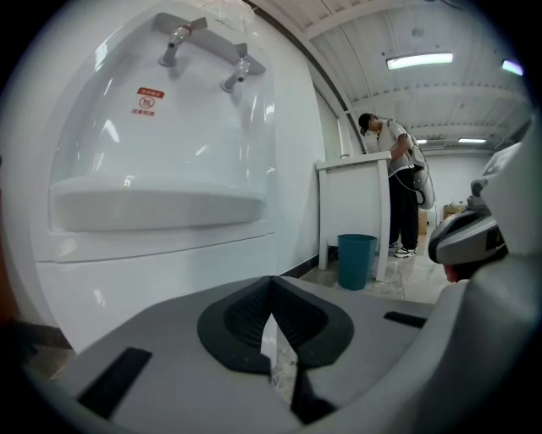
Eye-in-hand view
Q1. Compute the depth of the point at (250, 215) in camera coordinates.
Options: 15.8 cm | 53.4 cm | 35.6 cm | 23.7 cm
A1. 15.8 cm

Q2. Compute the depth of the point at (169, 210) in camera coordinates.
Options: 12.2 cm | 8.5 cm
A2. 8.5 cm

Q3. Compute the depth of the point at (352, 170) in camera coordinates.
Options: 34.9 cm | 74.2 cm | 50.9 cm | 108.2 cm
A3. 74.2 cm

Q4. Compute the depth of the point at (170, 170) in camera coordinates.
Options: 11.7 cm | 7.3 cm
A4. 11.7 cm

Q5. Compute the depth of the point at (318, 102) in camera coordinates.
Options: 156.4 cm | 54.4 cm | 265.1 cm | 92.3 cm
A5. 156.4 cm

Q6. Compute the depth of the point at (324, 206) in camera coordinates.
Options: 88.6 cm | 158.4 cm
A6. 88.6 cm

